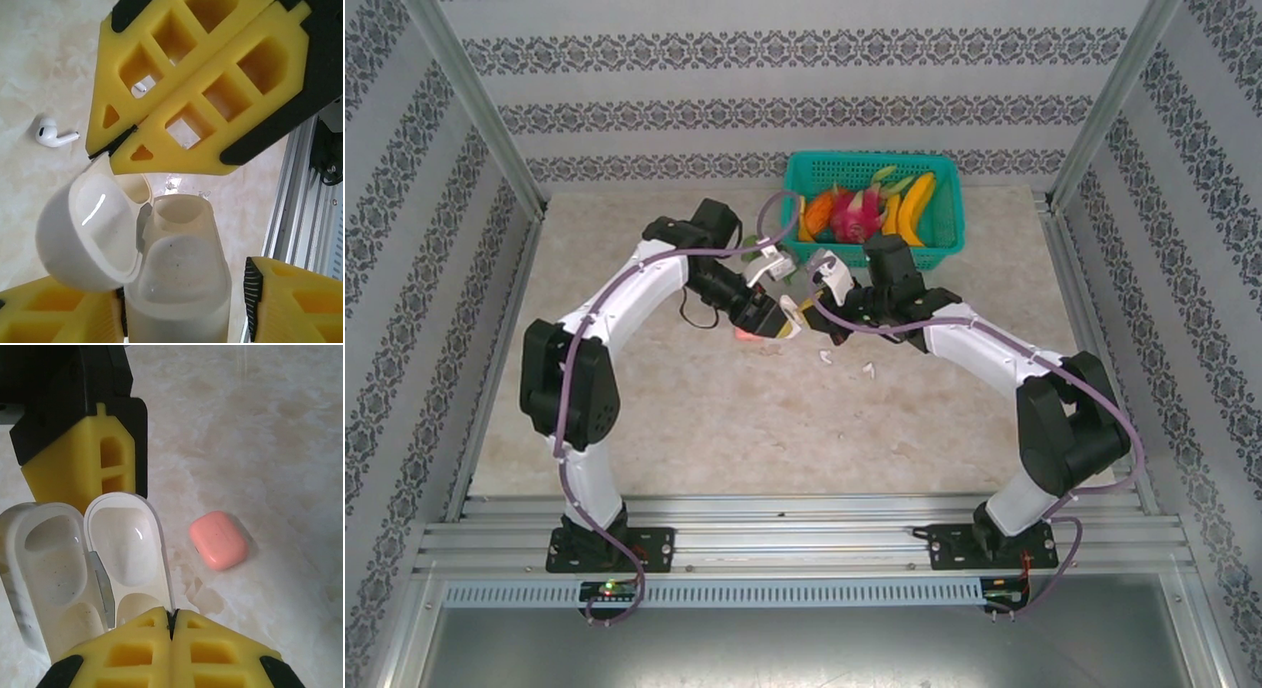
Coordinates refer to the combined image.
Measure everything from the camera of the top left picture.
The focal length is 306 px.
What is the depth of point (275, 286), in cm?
7.0
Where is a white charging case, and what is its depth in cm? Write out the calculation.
Location: (178, 281)
Endpoints: (41, 215), (230, 298)
Size in the image = sqrt((230 - 41)**2 + (298 - 215)**2) = 206 px
Actual size ~ 4.1 cm
Depth = focal length * actual size / size in the image = 306 * 4.1 / 206 = 6.1 cm
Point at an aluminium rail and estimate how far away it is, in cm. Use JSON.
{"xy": [309, 195], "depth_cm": 42.6}
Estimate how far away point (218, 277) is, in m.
0.067
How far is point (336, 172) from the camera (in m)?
0.463
